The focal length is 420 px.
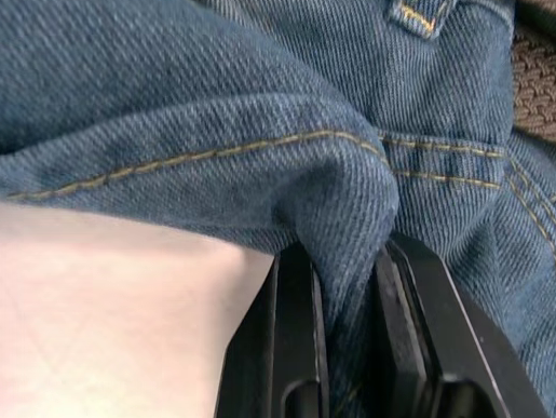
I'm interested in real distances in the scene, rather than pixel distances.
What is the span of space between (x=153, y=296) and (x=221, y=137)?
0.134ft

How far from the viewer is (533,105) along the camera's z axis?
0.335 ft

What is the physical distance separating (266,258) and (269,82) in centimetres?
4.1

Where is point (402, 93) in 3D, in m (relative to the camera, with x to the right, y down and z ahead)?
(0.028, -0.026, 0.095)

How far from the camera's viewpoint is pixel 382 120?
0.10 meters

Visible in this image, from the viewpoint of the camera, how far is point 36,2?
69 mm

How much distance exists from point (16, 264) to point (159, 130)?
43 mm

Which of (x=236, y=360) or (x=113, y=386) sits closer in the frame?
(x=236, y=360)

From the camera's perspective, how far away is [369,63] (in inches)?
3.71

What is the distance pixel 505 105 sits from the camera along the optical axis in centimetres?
9.5

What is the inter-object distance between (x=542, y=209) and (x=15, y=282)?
119mm

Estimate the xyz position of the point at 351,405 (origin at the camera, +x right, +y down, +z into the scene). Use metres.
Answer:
(0.012, 0.033, 0.070)

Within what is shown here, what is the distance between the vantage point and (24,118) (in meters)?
0.07

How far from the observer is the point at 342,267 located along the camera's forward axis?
70 mm

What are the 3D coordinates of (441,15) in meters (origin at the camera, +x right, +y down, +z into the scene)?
(0.037, -0.043, 0.094)

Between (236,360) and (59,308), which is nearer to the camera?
(236,360)

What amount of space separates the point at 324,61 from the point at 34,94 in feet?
0.19

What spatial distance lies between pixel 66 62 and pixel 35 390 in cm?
6.4

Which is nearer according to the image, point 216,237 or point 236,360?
point 236,360

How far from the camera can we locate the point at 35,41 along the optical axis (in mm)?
70

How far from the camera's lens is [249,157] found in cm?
7.2
